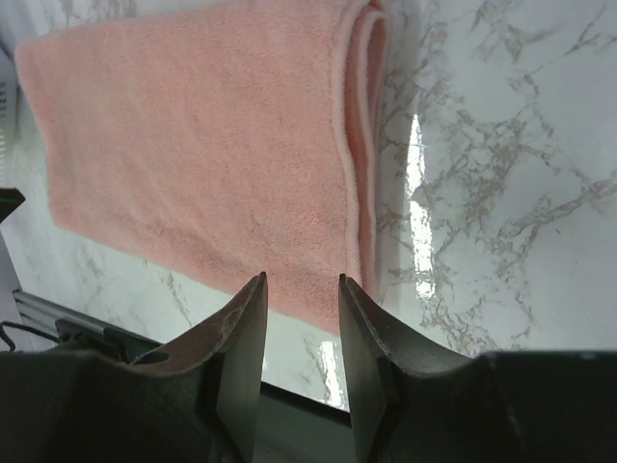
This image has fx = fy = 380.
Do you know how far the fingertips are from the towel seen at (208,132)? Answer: 5.2 in.
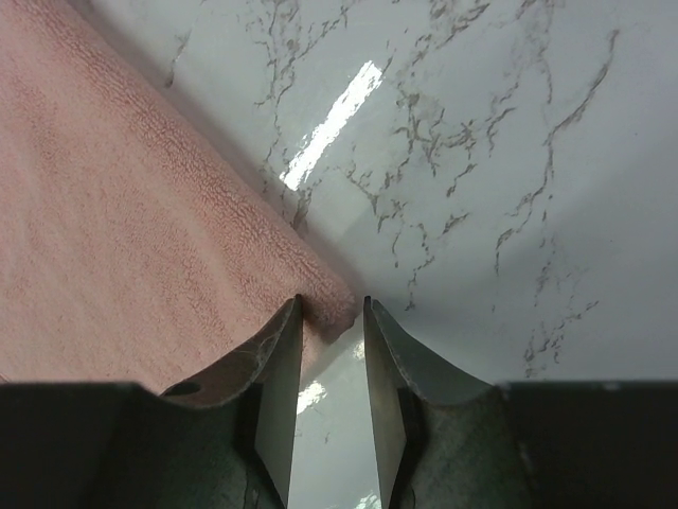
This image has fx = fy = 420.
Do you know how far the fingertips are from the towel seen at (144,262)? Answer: 3.6 in.
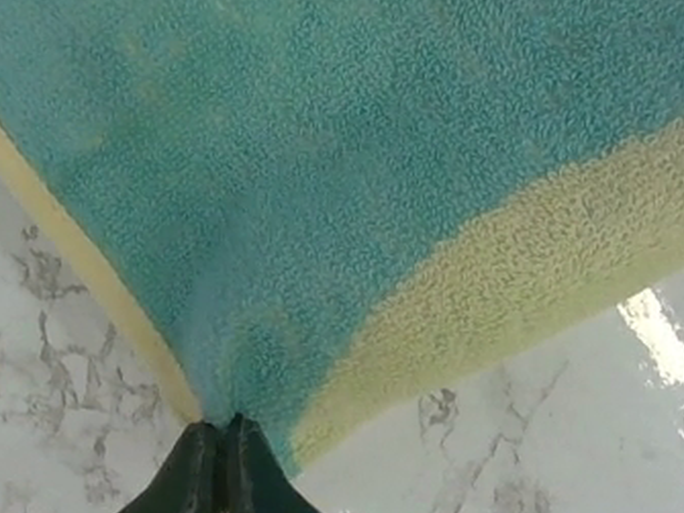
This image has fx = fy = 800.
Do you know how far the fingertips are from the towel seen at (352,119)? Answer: 2.5 in.
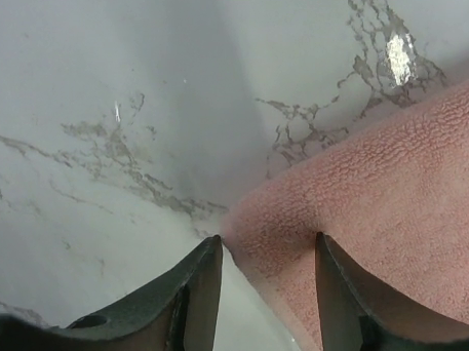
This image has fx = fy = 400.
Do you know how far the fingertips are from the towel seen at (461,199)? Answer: 3.0 in.
